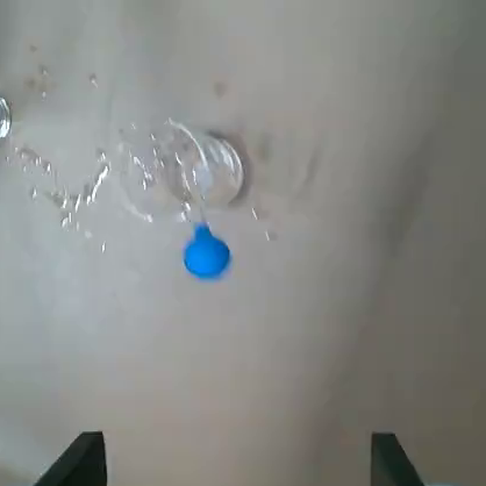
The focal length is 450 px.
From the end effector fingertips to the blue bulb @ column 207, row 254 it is 18.5 centimetres.
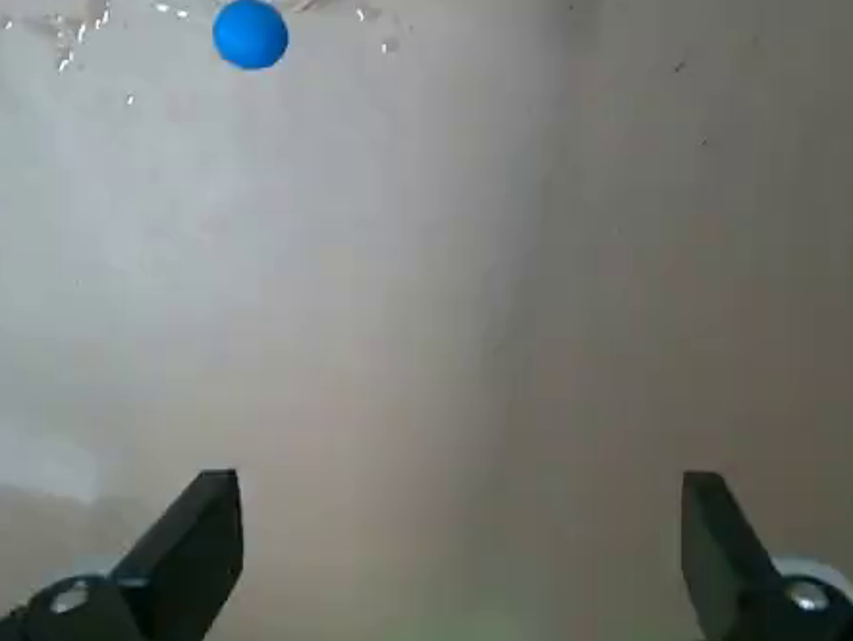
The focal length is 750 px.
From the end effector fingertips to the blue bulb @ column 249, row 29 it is 26.2 centimetres.
